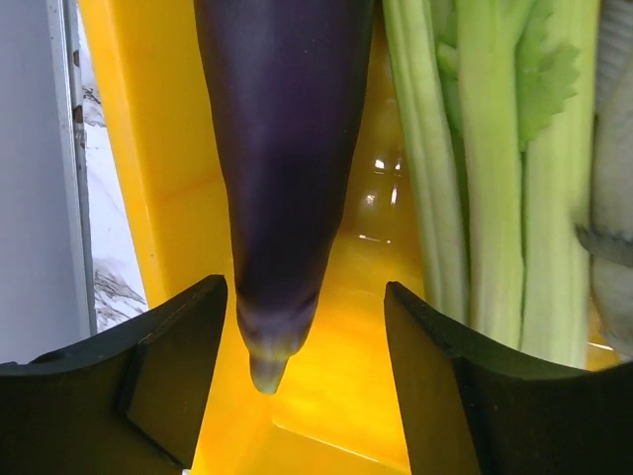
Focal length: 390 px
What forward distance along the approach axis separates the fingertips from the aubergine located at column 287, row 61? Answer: Estimated 0.011 m.
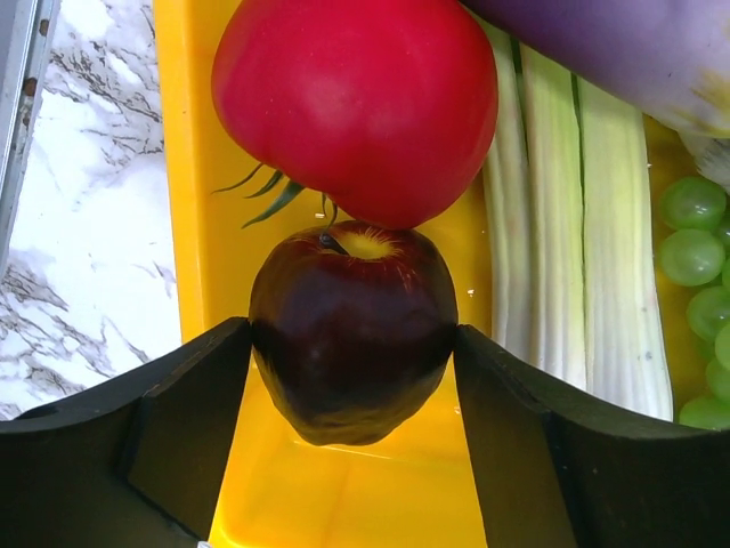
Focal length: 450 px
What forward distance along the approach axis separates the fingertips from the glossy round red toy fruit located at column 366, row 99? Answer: Estimated 0.017 m.
